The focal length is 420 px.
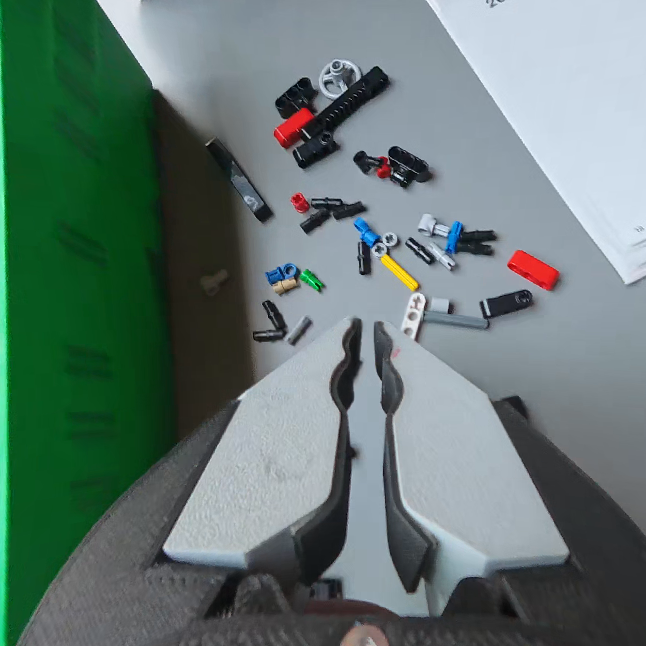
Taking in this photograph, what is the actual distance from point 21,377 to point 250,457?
90mm

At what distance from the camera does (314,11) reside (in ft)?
0.847

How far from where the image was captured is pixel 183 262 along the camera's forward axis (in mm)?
243

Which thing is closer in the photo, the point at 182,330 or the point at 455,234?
the point at 455,234

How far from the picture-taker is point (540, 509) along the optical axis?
0.065 meters

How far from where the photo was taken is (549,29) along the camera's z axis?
0.218m

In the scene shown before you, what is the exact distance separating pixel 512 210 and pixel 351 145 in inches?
3.62

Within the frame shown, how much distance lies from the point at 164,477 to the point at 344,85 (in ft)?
0.741

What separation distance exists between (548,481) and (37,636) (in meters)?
0.081

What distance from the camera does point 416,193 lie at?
218mm

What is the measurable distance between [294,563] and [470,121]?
0.226m

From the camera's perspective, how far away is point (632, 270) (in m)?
0.180

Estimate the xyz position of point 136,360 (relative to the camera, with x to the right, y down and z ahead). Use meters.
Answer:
(-0.081, 0.018, 0.195)

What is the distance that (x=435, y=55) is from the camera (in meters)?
0.233

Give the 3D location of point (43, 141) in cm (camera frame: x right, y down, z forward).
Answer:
(-9.6, -6.2, 16.6)

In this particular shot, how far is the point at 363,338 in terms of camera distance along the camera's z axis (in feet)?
0.677

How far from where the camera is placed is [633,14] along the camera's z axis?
208 mm

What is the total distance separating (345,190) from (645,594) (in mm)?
210

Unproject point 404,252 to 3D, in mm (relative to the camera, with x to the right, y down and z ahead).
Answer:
(43, -35, 212)
